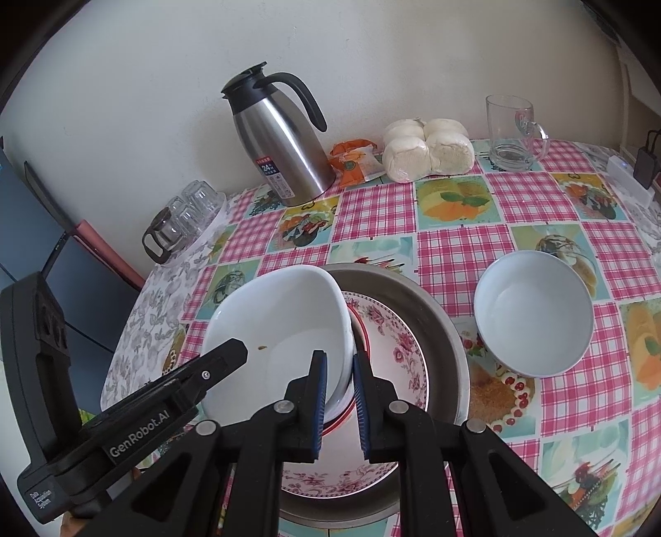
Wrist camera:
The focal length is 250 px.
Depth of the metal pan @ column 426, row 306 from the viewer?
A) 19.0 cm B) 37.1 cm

A)

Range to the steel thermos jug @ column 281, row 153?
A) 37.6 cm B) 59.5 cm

A)

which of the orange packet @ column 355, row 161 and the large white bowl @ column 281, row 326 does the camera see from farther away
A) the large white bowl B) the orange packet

B)

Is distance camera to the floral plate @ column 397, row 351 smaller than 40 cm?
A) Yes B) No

A)

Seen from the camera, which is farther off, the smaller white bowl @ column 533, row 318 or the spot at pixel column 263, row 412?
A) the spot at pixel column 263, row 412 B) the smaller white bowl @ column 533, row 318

B)

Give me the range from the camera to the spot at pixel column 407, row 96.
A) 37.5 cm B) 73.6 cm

A)

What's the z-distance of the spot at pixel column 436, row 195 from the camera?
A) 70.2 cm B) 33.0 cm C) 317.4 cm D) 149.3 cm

B)

